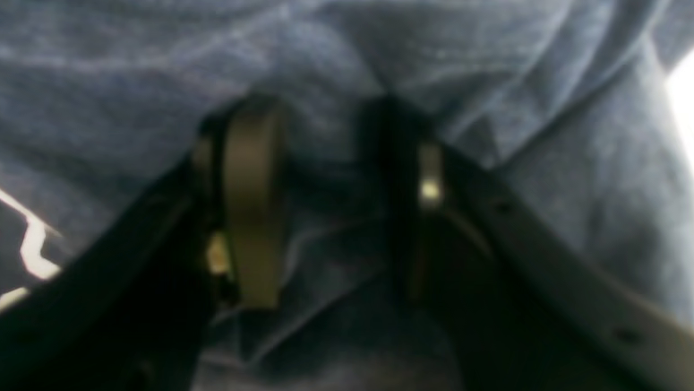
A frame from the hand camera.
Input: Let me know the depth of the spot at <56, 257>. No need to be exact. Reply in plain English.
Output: Maybe 131 millimetres.
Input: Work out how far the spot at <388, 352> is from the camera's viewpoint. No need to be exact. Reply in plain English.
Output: 121 millimetres.
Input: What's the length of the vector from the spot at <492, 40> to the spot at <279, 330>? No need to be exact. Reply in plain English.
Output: About 83 millimetres, straight-line.
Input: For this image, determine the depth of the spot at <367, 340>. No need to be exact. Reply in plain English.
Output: 122 millimetres from the camera.
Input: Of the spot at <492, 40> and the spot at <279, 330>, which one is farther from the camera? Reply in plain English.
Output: The spot at <279, 330> is further.
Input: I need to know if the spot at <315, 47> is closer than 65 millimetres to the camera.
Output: no
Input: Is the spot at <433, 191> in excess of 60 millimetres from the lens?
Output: yes
